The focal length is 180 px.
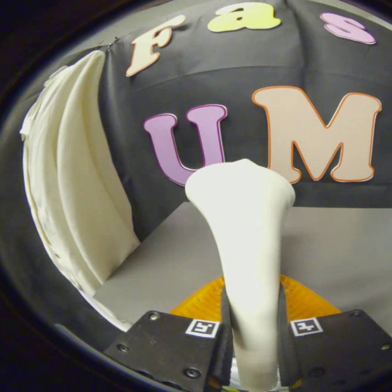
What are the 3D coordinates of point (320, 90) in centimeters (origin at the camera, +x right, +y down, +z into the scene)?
(26.5, -31.1, 27.0)

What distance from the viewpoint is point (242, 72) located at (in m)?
0.333

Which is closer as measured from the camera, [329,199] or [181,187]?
[329,199]

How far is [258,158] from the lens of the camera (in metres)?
0.424

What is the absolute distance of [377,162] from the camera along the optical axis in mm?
271

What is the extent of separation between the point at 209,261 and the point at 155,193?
1.433ft

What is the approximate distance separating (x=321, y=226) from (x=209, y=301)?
299 millimetres

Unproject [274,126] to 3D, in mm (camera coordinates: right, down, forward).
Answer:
(180, -200, 368)

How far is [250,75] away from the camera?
0.330m

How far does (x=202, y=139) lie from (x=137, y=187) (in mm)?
355

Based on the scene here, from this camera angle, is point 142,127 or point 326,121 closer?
point 326,121

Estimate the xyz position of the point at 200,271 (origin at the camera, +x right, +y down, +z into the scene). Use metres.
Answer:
(-0.002, 0.127, 0.241)

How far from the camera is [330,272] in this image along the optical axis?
0.550 feet

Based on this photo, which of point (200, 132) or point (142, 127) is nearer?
point (200, 132)

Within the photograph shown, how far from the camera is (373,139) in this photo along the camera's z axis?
0.828ft

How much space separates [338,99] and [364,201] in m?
0.357

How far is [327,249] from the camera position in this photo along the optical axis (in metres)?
0.212

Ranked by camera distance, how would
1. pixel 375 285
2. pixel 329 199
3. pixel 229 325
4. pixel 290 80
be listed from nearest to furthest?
pixel 229 325 → pixel 375 285 → pixel 290 80 → pixel 329 199

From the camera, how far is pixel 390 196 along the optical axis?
0.281 metres

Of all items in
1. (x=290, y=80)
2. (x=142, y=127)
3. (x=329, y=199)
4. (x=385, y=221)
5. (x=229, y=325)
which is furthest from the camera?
(x=142, y=127)

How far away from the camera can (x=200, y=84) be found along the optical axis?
1.288 ft

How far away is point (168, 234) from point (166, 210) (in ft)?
1.023

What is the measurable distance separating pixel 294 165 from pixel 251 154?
0.118 meters
